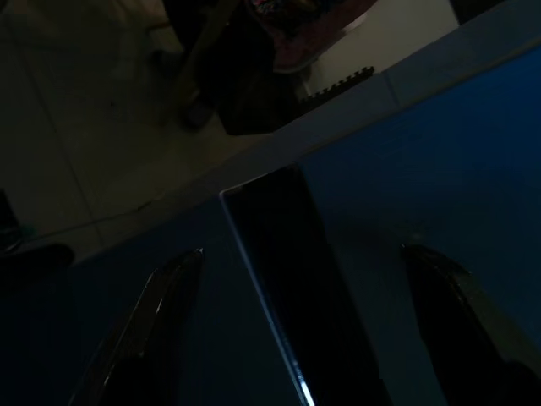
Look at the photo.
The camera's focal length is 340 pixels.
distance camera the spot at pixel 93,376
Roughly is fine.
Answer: approximately 0.07 metres
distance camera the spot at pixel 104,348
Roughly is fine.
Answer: approximately 0.07 metres
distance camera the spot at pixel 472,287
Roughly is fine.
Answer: approximately 0.08 metres
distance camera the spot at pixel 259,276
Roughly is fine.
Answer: approximately 0.18 metres
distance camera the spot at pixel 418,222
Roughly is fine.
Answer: approximately 0.13 metres
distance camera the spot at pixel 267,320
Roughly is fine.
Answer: approximately 0.18 metres
